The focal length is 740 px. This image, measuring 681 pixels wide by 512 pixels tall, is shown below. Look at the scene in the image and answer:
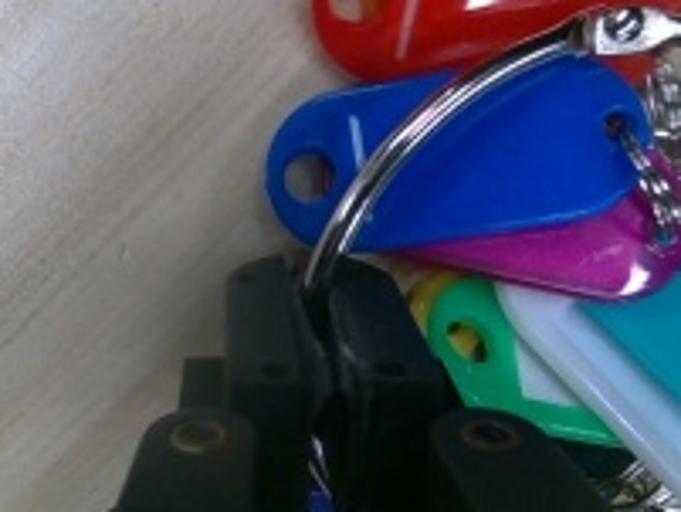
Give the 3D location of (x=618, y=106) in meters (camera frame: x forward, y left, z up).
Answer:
(0.095, -0.033, 0.018)

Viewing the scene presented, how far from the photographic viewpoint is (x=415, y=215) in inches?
3.14

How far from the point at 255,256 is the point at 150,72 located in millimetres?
29

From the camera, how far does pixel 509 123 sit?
93 millimetres

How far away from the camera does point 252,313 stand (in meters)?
0.079

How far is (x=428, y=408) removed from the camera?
74 millimetres

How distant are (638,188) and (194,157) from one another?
2.21 inches

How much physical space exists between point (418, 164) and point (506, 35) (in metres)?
0.022

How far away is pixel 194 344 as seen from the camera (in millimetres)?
105

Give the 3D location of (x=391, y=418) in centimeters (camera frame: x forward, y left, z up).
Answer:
(7.4, -0.5, -1.6)

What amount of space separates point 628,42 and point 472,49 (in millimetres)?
18

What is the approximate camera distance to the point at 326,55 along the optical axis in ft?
0.329

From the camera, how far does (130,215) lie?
97 millimetres

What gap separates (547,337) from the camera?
0.096m

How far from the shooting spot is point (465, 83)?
0.296 feet

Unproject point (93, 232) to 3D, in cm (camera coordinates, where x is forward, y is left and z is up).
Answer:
(9.6, 3.4, 0.3)

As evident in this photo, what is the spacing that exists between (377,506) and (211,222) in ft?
0.146

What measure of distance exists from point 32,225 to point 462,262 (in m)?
0.055
